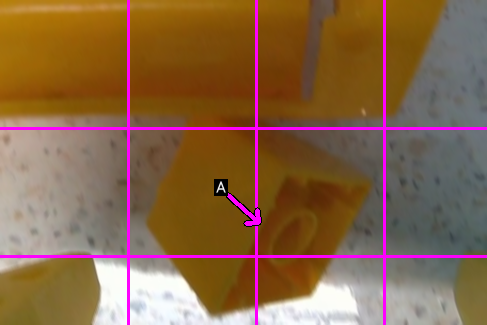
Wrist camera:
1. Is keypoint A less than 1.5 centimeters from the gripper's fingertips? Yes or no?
no
